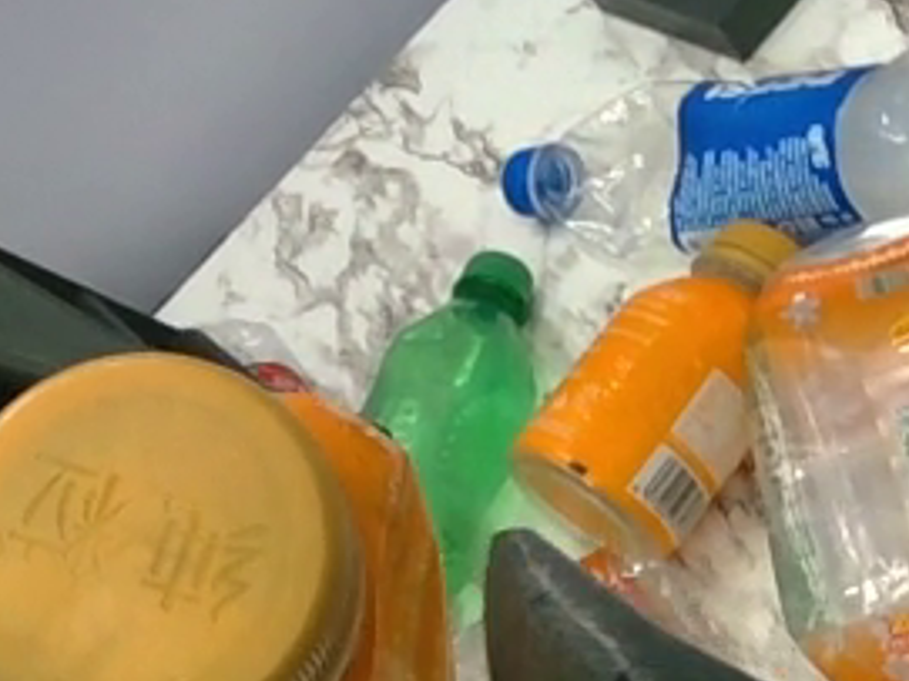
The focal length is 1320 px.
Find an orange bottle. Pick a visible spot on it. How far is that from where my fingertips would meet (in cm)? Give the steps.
Where the fingertips would meet: pixel (217, 561), depth ≈ 14.9 cm
Orange bottle: pixel (642, 431), depth ≈ 41.7 cm
Forward = object depth - fingertip depth = 41.7 - 14.9 = 26.8 cm
Right of the fingertips ≈ 12.4 cm
Down from the fingertips ≈ -0.6 cm
Distance = √(forward² + right² + down²) = √(26.8² + 12.4² + (-0.6)²) = 29.5 cm
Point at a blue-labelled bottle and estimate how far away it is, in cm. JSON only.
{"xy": [813, 152], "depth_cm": 43.3}
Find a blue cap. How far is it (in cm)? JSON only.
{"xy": [545, 176], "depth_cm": 55.5}
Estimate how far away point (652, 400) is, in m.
0.42
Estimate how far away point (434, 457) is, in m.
0.49
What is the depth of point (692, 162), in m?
0.48
